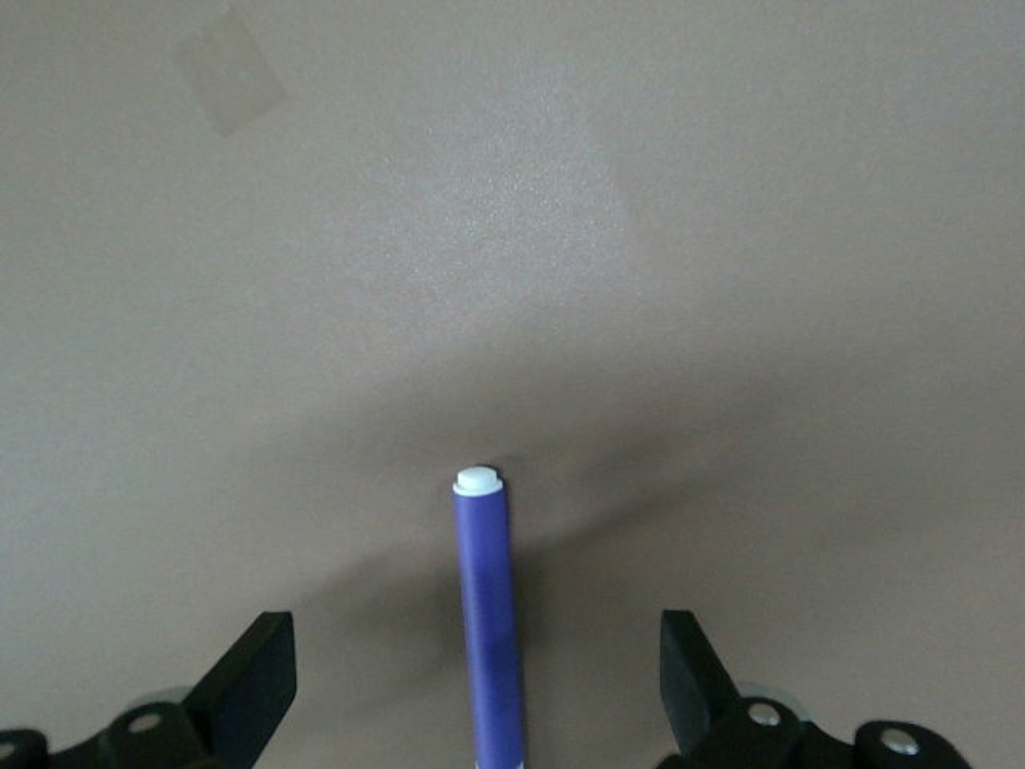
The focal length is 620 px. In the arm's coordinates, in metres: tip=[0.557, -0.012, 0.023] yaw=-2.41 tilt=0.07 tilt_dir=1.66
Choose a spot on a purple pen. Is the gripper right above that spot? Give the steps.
Purple pen: at (478, 495)
Going straight down, the gripper lands at: (485, 589)
Error right in the picture ≈ -0.002 m
Error up in the picture ≈ 0.028 m
Picture right, in the arm's axes = (cos(yaw), sin(yaw)) = (cos(-2.41), sin(-2.41)) = (-0.744, -0.668)
Picture up, in the arm's axes = (-sin(yaw), cos(yaw)) = (0.668, -0.744)
Move = error right × picture right + error up × picture up = -0.002 × (-0.744, -0.668) + 0.028 × (0.668, -0.744) = (0.020, -0.019) m
Target = tip + move = (0.557, -0.012) + (0.020, -0.019) = (0.577, -0.031) m
Distance to move = √(0.020² + (-0.019)²) = 0.028 m
Lined up (within 0.02 m)? 0.028 ≥ 0.02, so no
